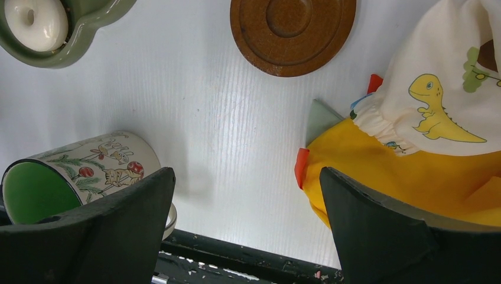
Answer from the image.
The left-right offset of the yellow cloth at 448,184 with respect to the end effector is 17.3 cm right.
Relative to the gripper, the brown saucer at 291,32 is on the right.
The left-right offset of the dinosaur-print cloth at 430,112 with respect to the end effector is 11.4 cm right.
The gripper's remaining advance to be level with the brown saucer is 14.0 cm.
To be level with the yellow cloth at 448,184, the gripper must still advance 2.8 cm.
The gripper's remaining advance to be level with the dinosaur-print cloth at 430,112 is 3.3 cm.
